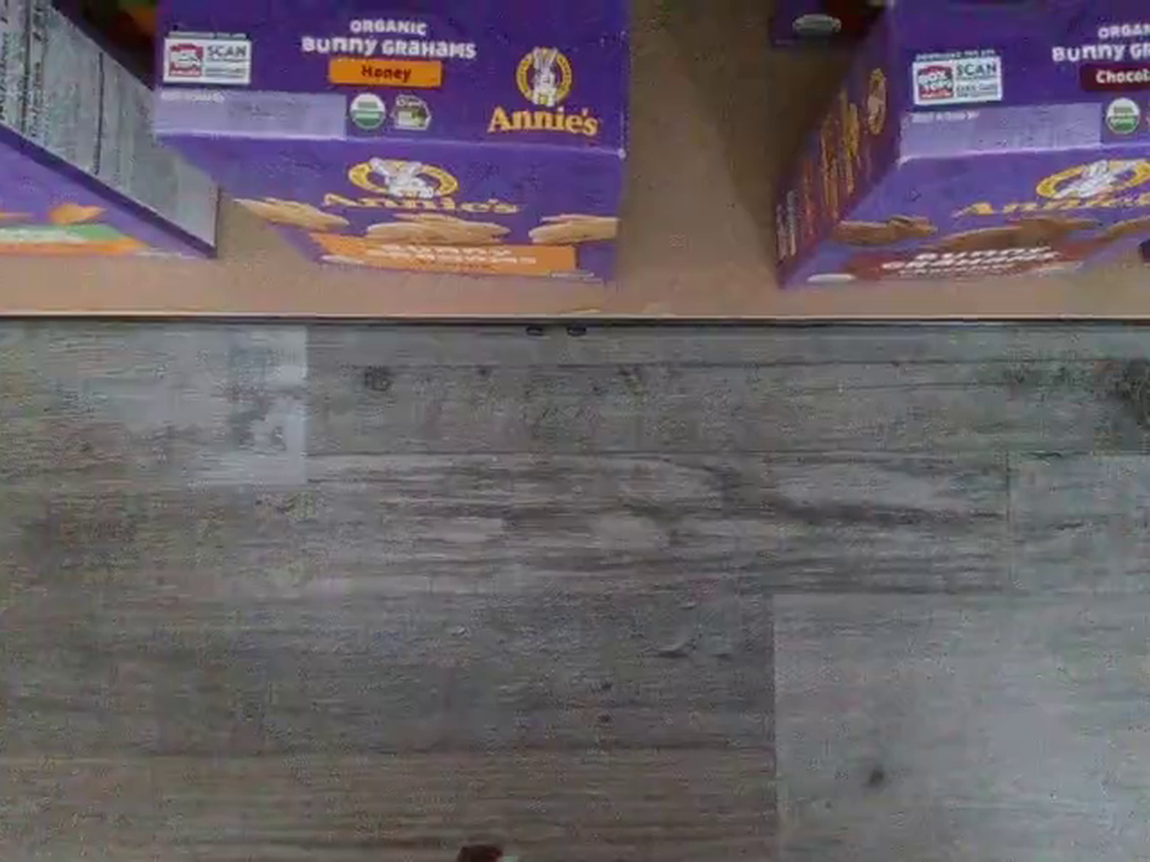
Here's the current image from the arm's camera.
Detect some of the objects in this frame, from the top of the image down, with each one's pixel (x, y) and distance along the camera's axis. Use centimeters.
purple cracker box: [480, 137], 31.2 cm
purple cracker box: [964, 137], 31.0 cm
purple cracker box: [83, 167], 37.5 cm

